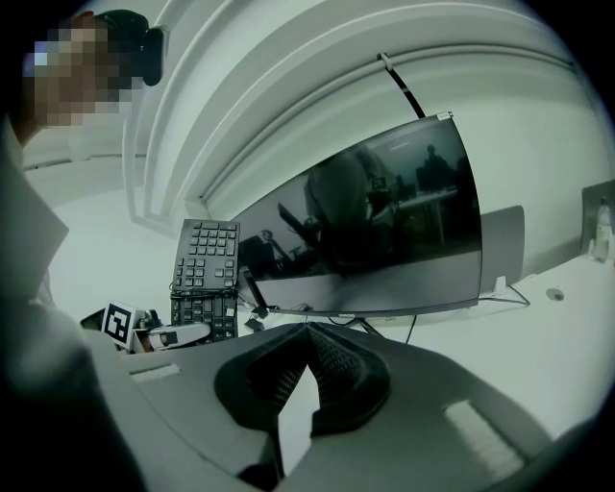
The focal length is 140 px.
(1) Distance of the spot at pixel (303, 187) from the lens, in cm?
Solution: 29.8 cm.
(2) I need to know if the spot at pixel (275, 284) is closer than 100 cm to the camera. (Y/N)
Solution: Y.
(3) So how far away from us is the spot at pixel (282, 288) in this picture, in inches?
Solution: 17.3 in.
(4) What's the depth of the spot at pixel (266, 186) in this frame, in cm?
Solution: 87.5 cm.
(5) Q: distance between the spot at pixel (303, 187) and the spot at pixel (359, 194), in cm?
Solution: 12.0 cm.
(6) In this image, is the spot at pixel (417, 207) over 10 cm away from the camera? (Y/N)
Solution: Y.
